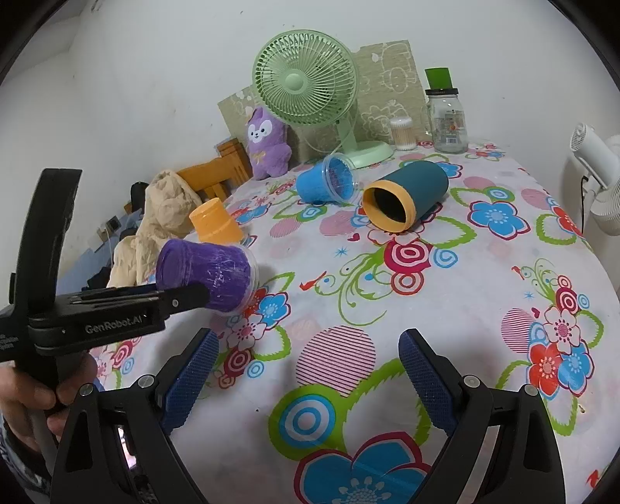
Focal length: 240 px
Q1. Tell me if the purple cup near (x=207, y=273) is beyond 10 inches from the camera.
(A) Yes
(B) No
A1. (B) No

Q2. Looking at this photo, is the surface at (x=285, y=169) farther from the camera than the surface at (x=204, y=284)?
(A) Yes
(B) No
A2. (A) Yes

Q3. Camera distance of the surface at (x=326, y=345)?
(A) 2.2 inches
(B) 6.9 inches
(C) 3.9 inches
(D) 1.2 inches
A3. (B) 6.9 inches

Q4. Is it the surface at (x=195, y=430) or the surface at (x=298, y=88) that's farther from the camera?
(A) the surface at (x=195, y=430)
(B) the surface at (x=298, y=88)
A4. (B) the surface at (x=298, y=88)

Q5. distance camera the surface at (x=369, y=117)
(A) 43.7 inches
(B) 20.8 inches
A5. (B) 20.8 inches

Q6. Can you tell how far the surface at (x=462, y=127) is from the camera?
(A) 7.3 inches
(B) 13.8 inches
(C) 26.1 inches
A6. (B) 13.8 inches

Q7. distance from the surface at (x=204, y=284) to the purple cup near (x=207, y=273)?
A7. 0.4 inches

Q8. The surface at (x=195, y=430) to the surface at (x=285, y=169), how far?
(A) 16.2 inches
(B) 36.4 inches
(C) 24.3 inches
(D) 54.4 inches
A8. (C) 24.3 inches

